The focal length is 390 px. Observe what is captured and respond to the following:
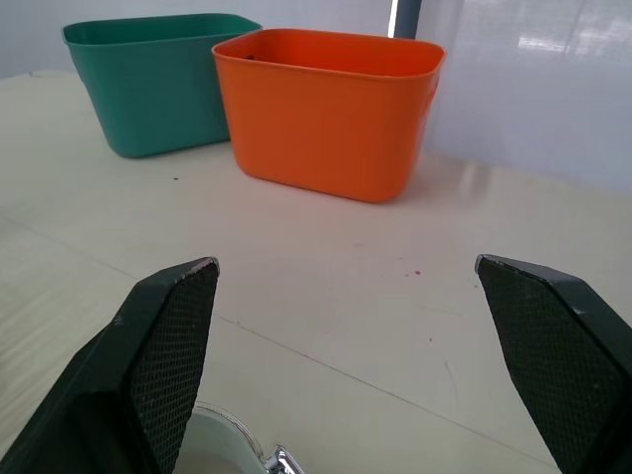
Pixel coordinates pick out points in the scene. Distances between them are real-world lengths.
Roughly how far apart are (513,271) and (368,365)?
209 mm

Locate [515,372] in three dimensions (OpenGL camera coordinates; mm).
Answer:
(44, -30, -85)

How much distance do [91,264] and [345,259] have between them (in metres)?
0.241

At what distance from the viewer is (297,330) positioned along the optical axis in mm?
303

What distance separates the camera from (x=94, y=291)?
1.099ft

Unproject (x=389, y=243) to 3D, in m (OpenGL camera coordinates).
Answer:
(0.074, -0.007, -0.391)

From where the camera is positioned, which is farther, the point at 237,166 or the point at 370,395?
the point at 237,166

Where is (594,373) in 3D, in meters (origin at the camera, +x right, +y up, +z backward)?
(0.045, -0.022, -0.062)

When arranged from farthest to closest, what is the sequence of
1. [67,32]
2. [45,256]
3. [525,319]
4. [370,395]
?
[67,32] → [45,256] → [370,395] → [525,319]

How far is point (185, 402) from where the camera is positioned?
0.077 m

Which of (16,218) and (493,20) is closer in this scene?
(16,218)

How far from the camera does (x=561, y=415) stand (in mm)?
69

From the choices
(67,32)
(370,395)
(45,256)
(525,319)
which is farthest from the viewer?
(67,32)

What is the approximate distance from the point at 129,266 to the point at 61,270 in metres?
0.062

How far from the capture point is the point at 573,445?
0.067 meters

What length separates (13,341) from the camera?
0.293 m

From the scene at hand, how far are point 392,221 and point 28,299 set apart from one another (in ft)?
1.144

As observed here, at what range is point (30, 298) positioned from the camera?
12.92 inches

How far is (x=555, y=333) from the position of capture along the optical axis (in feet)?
0.232

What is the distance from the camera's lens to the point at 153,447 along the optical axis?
6.3 cm

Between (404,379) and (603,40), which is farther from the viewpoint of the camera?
(603,40)

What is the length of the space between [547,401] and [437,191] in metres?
0.421

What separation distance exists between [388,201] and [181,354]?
15.66 inches
